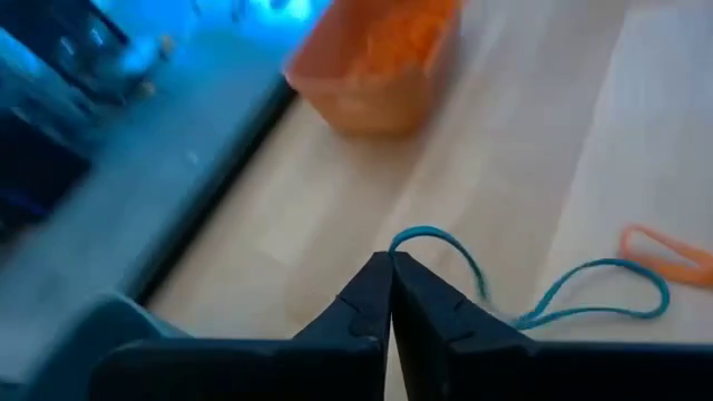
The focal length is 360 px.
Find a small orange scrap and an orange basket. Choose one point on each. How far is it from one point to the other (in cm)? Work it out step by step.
Small orange scrap: at (404, 33), depth: about 29.3 cm
Orange basket: at (372, 96), depth: about 22.5 cm
Difference in the image plane: about 7.7 cm
Depth difference = 29.3 - 22.5 = 6.8 cm
Straight-line distance = sqrt(difference in the image plane^2 + depth difference^2) = sqrt(7.7^2 + 6.8^2) = 10.3 cm
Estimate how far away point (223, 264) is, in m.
0.246
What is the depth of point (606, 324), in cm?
15.3
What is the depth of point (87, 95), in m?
2.426
